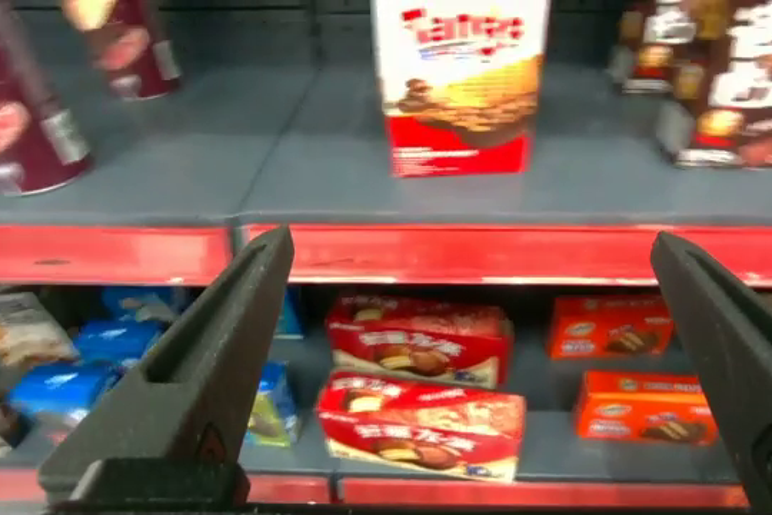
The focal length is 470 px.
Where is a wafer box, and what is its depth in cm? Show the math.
Location: (459, 79)
Endpoints: (380, 88), (538, 88)
Size in pixels = 538 − 380 = 158 px
True size ≈ 11.4 cm
Distance from the camera = focal length × true size ÷ size in pixels = 470 × 11.4 ÷ 158 = 33.9 cm
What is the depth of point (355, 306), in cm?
66.5
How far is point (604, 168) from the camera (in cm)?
37.4
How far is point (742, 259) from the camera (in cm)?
32.1
